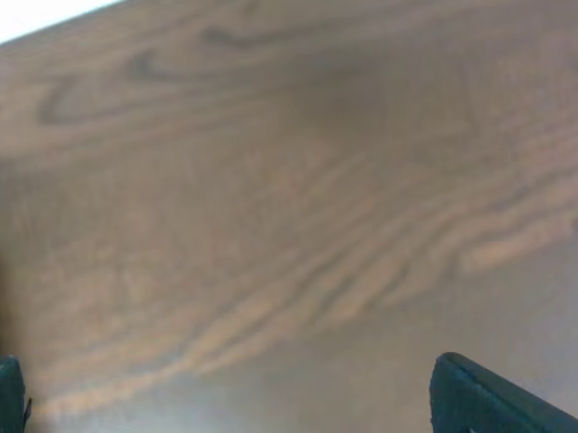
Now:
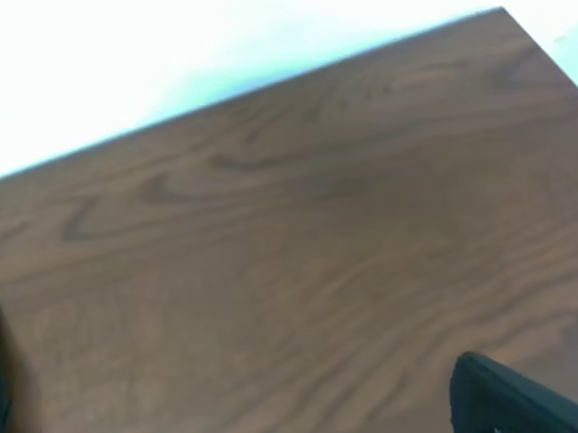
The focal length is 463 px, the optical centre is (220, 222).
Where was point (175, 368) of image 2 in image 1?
[165, 257]
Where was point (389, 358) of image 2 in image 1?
[392, 248]
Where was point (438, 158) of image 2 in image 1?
[457, 35]
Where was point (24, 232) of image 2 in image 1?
out of view
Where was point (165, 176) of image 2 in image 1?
[152, 53]
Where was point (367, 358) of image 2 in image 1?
[368, 247]
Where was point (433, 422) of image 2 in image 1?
[433, 311]
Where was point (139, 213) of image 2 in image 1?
[124, 94]
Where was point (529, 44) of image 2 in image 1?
out of view
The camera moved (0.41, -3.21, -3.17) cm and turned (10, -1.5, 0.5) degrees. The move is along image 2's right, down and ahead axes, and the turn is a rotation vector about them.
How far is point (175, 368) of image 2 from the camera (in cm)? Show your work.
Same point in image 1: (165, 257)
Lens distortion: small
Corrected for the turn = (165, 257) rotated by (-10, 1.5, -0.5) degrees = (177, 340)
Parallax in y = 340 - 368 = -28 px
Pixels from centre = 340 - 222 = 118 px
Depth = (focal length × move down - pixels from centre × move ahead) / parallax = (463 × (-3.21) - 118 × (-3.17)) / (-28) = (-1486.23 - (-374.06)) / (-28) = -1112.17 / (-28) = 39.7 cm
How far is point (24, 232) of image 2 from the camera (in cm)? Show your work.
Same point in image 1: out of view, so can't triangulate
Depth by eye ≈ 47.0 cm
